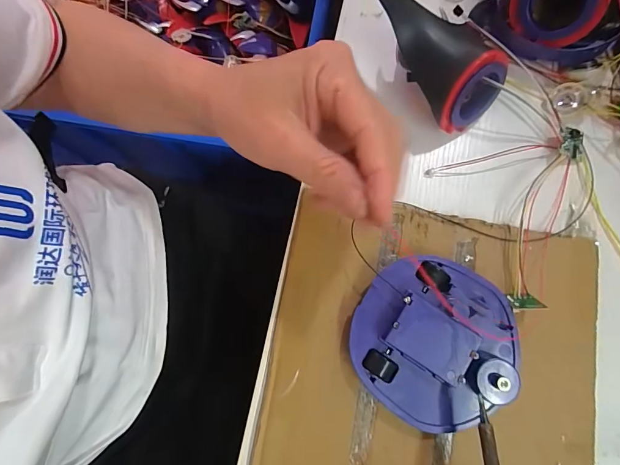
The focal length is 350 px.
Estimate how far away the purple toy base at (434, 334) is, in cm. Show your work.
Edge pixels: (431, 255), (431, 435)
Real size ~ 12.0 cm
Apparent size = 435 - 255 = 180 px
Depth = focal length * real size / apparent size = 350 * 12.0 / 180 = 23.3 cm
